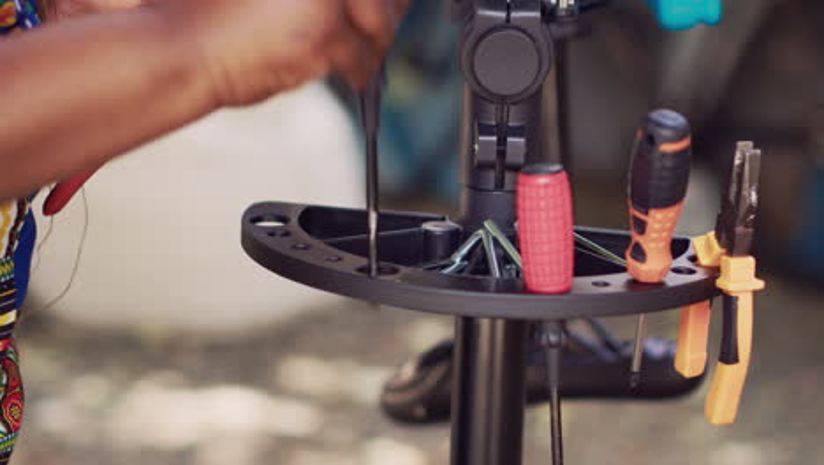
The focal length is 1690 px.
Input: Width of the orange and black screwdriver near (655, 201) please.
Output: 3 cm
Input: Estimate the yellow-handled pliers's real width, not how big it looks in the image.
Output: 5 cm
Input: What depth does the camera see the orange and black screwdriver near (655, 201) at?
Output: 106 cm
